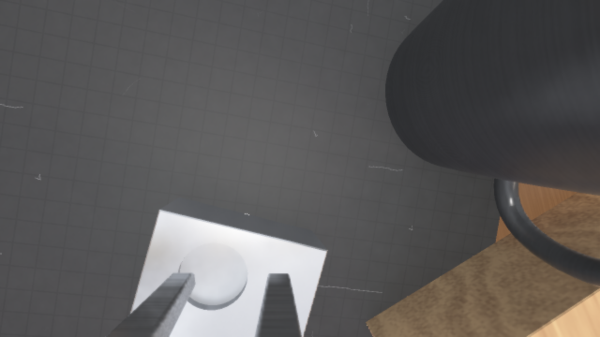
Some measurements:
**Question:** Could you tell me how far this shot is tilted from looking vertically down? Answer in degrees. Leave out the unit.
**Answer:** 9

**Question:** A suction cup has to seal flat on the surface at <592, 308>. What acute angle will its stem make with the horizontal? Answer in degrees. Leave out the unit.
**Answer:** 90

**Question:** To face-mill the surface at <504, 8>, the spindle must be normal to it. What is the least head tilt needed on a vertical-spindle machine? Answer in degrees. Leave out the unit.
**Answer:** 89

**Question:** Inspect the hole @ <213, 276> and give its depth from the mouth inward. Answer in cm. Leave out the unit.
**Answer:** 0.4

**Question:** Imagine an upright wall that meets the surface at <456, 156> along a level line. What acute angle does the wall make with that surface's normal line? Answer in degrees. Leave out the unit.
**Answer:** 86

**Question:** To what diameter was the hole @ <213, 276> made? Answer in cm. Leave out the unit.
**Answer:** 2.7

